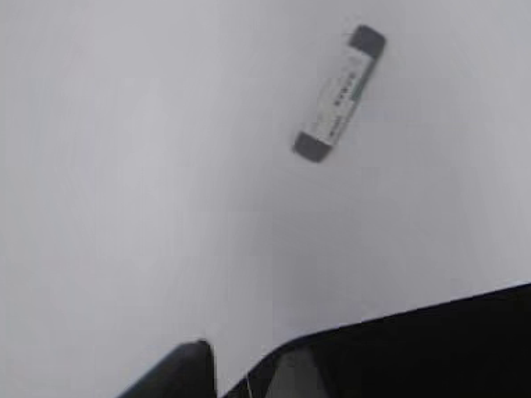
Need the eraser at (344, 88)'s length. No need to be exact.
I make the eraser at (344, 88) about 7 cm.

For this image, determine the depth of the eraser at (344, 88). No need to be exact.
I'd say 31 cm.

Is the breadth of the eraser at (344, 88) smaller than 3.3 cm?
Yes

